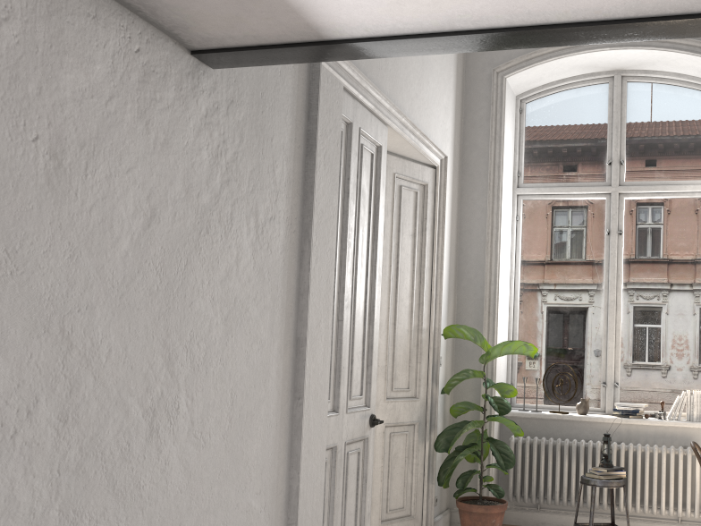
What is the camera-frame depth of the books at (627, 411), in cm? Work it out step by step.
Edge pixels: (613, 410), (642, 411)
Actual span across the line of sight ≈ 24.4 cm
Span in the image = √((642 − 613)² + (411 − 410)²) = 29 px
Focal length ≈ 790 px
Distance = focal length × actual span ÷ span in the image = 790 × 24.4 ÷ 29 = 664.7 cm
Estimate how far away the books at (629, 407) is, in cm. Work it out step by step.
Edge pixels: (614, 406), (644, 408)
Actual span across the line of sight ≈ 24.1 cm
Span in the image = √((644 − 614)² + (408 − 406)²) = 30 px
Distance = focal length × actual span ÷ span in the image = 790 × 24.1 ÷ 30 = 634.6 cm
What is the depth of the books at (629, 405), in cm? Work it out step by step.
Edge pixels: (613, 404), (647, 406)
Actual span across the line of sight ≈ 28.1 cm
Span in the image = √((647 − 613)² + (406 − 404)²) = 34 px
Distance = focal length × actual span ÷ span in the image = 790 × 28.1 ÷ 34 = 652.9 cm
